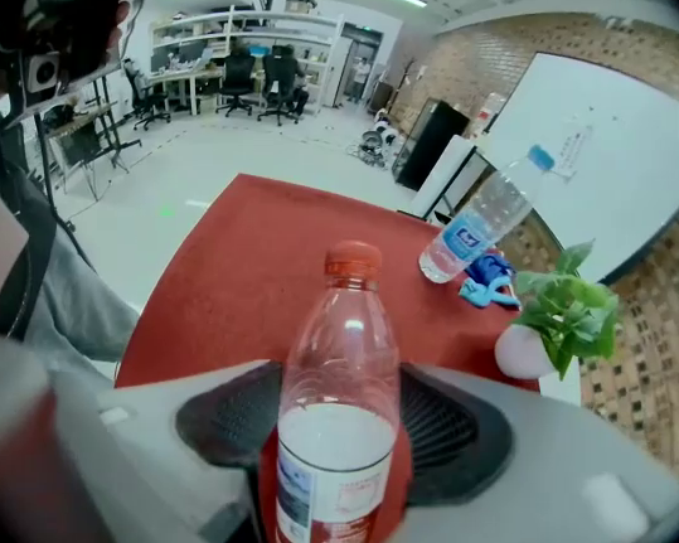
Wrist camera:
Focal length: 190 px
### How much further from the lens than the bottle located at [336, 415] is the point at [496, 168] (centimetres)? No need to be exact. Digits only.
83

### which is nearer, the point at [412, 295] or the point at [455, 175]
point at [412, 295]

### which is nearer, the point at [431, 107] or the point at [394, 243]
point at [394, 243]

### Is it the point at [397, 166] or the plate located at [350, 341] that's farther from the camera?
can't see any plate

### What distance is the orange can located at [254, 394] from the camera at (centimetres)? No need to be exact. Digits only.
no orange can in view

